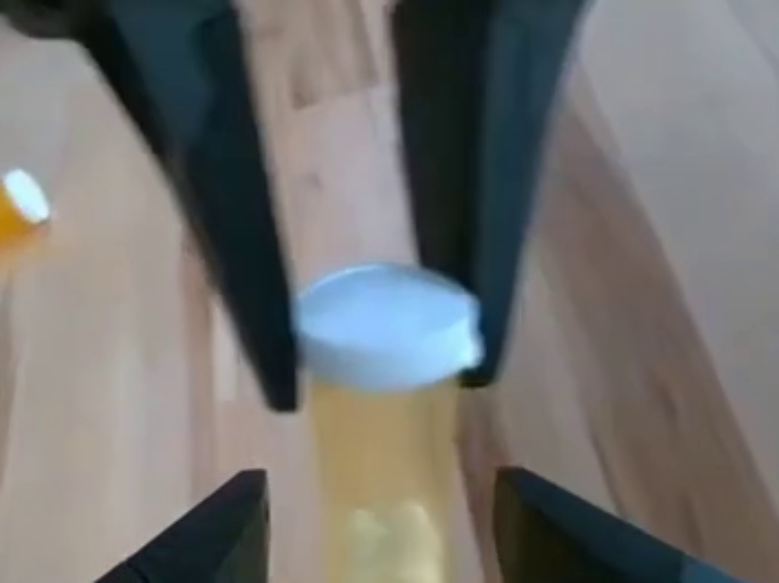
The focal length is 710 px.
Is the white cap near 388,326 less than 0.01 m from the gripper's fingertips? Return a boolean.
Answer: false
